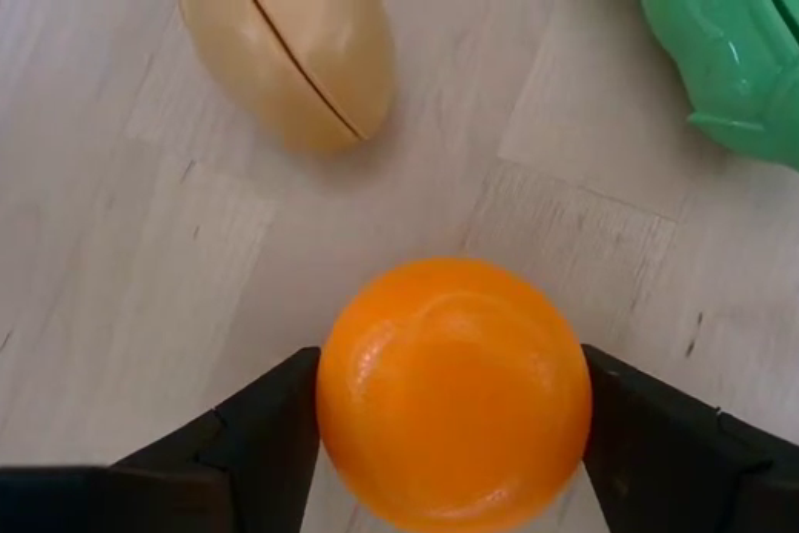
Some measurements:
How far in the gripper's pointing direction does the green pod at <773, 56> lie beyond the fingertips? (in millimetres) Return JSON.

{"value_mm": 6}

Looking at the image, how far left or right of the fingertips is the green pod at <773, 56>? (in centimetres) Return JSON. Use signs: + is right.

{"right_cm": 6.3}

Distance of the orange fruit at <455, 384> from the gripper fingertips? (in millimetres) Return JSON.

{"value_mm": 29}

